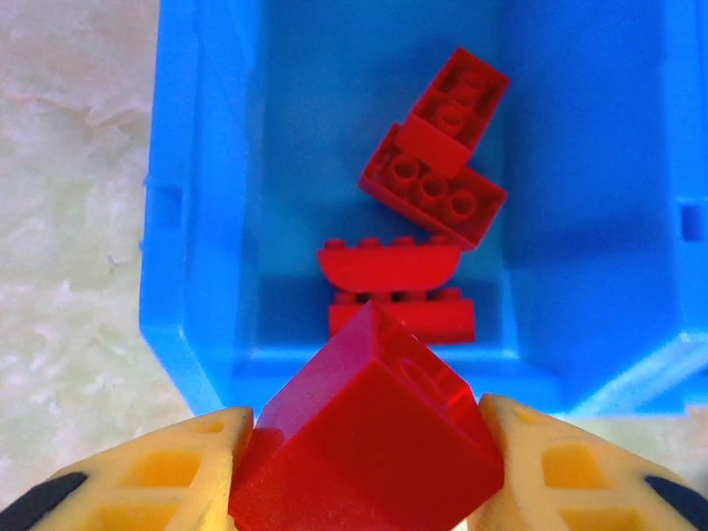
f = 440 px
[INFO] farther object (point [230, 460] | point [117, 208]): point [117, 208]
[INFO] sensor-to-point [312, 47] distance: 22.8 cm
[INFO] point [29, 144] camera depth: 21.5 cm
